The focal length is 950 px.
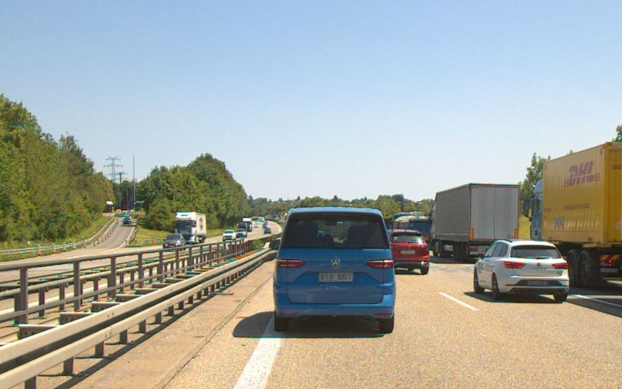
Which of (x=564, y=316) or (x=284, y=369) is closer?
(x=284, y=369)

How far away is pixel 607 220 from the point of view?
2579 cm

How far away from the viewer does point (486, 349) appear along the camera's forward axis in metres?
12.8

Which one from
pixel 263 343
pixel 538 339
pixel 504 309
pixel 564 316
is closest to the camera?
pixel 263 343

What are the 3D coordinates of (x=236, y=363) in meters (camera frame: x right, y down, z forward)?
(-0.88, 1.92, 11.32)

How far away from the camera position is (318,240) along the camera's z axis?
46.2 ft

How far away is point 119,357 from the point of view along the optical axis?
1122 centimetres

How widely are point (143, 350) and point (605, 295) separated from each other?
16.1 m

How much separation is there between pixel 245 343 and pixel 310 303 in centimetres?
117

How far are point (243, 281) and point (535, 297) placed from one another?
9.04 m

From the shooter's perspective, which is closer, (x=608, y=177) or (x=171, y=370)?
(x=171, y=370)

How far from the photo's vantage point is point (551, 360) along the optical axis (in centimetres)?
1166

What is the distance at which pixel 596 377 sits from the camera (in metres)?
10.3

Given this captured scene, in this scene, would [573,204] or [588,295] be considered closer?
[588,295]

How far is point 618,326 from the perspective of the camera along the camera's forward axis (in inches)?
637

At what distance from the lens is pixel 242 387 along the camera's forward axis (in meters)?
9.54

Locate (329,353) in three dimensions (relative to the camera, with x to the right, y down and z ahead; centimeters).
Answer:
(24, 195, 1221)

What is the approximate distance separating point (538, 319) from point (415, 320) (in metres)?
2.44

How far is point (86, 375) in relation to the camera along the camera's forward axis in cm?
972

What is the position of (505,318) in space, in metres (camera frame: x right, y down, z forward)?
(3.61, 2.19, 17.51)

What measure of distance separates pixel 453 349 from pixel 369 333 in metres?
2.22

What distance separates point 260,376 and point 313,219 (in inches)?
160

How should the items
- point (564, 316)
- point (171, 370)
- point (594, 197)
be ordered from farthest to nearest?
point (594, 197)
point (564, 316)
point (171, 370)
